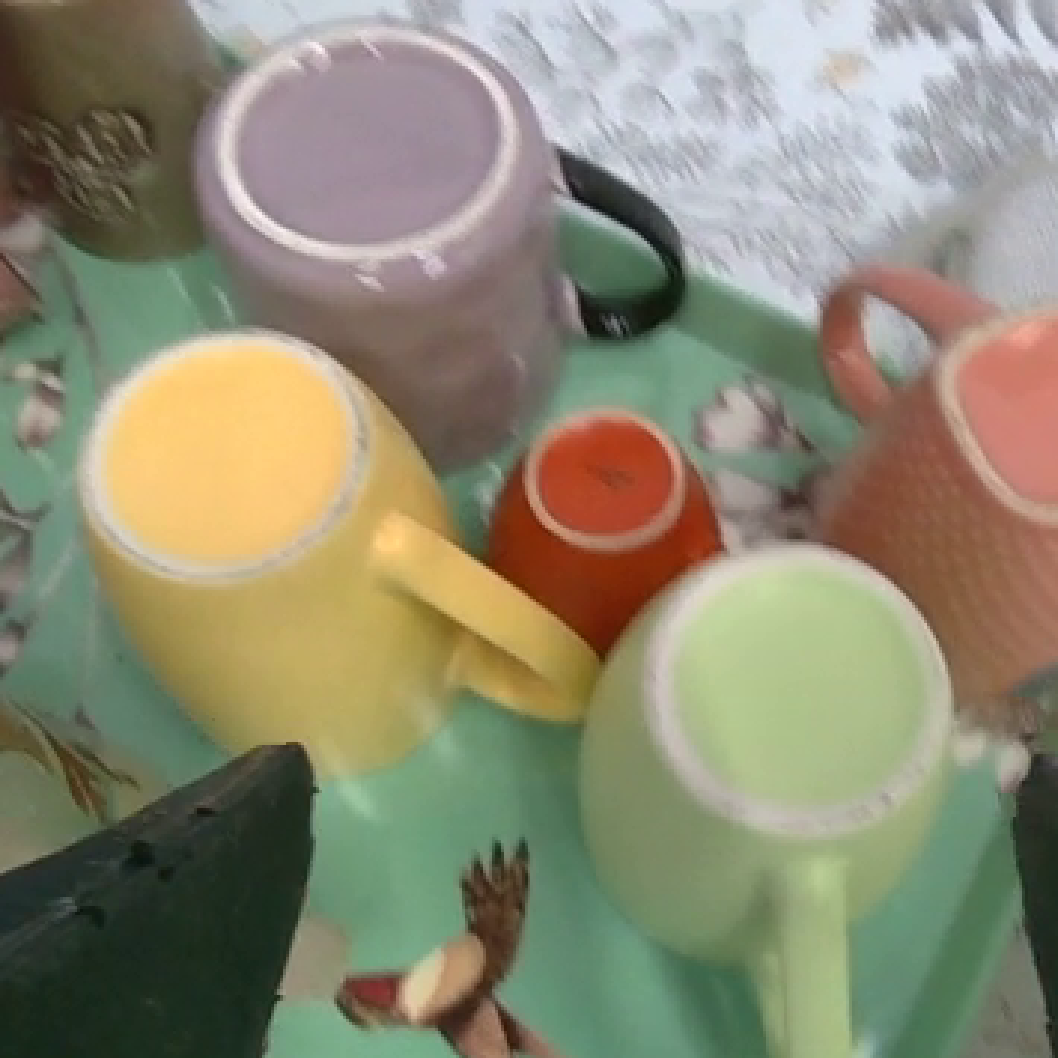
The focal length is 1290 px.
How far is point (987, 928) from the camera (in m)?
0.317
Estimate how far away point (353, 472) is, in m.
0.248
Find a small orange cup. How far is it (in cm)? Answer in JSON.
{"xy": [606, 511], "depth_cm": 30.2}
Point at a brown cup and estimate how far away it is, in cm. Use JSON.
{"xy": [75, 40], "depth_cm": 31.8}
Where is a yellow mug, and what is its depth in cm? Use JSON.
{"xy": [239, 526], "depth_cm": 24.4}
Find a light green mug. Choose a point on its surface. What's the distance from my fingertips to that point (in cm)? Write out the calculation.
Where the fingertips would meet: pixel (655, 777), depth ≈ 14.9 cm
Light green mug: pixel (791, 737), depth ≈ 23.5 cm
Ahead = object depth - fingertip depth = 23.5 - 14.9 = 8.6 cm
Right of the fingertips ≈ 2.4 cm
Down from the fingertips ≈ 0.4 cm
Distance = √(ahead² + right² + down²) = √(8.6² + 2.4² + 0.4²) = 8.9 cm
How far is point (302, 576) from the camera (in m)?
0.245
